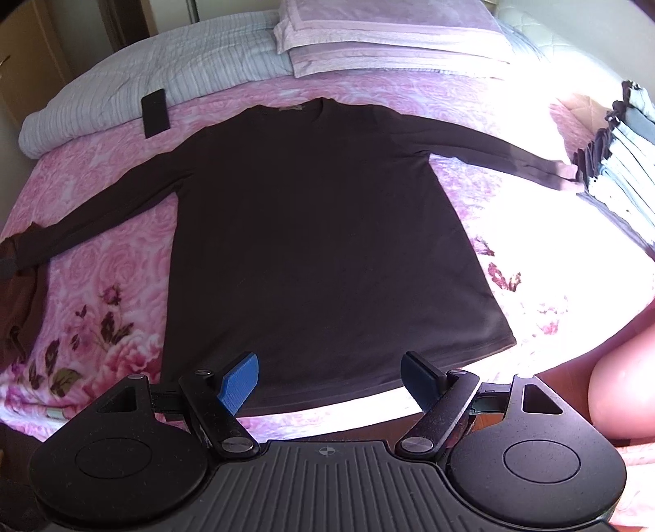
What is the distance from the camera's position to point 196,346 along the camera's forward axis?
33.8 centimetres

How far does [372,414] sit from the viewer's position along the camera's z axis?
0.31m

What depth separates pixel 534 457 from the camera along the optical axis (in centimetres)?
4.6

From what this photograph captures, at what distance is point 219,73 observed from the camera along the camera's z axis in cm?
63.3

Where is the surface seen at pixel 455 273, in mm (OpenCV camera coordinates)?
(181, -16, 394)

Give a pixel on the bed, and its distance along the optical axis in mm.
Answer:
[102, 262], 395 mm

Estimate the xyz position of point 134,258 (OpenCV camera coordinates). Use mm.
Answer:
(-290, -39, 399)

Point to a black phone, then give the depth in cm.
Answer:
[155, 112], 59.2 cm

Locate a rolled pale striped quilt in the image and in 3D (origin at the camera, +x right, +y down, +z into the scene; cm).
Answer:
[135, 77], at (-52.4, -57.4, 57.7)

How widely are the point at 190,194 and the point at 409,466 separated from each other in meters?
0.50

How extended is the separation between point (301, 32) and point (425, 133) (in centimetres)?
44.4

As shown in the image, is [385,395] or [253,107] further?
[253,107]

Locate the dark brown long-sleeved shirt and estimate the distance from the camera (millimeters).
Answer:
(319, 228), 422 millimeters

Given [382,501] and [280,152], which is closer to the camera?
[382,501]

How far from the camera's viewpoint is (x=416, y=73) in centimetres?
70.0

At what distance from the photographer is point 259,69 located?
656mm

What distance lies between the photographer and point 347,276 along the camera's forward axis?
38.7 centimetres

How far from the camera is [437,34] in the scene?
0.61 m

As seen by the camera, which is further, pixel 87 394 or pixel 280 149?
pixel 280 149

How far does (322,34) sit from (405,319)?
0.74 metres

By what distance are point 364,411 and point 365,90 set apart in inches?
27.90
